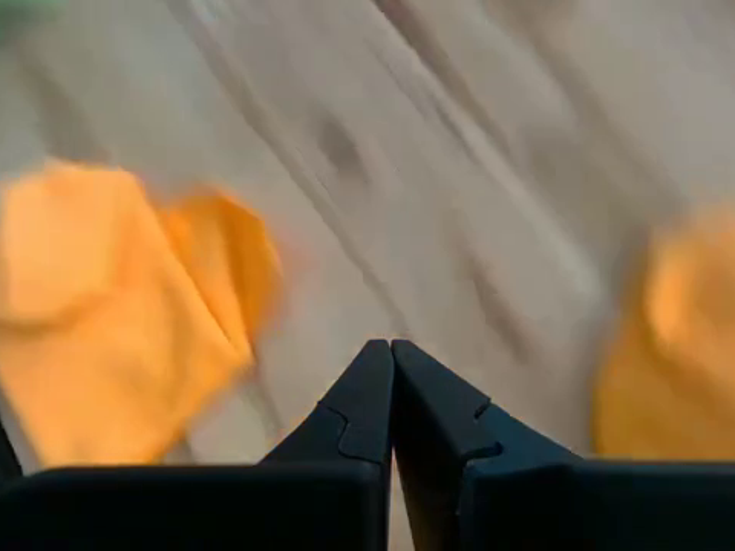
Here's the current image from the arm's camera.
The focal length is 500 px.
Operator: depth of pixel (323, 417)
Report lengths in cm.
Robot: Around 6.9 cm.
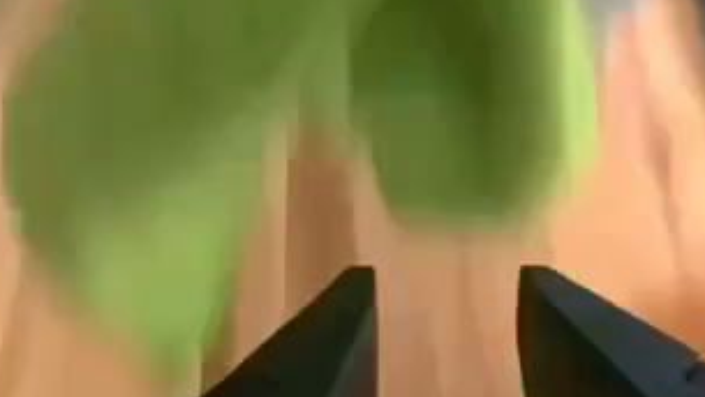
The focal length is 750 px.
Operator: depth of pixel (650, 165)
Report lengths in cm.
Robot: Around 54.4 cm.
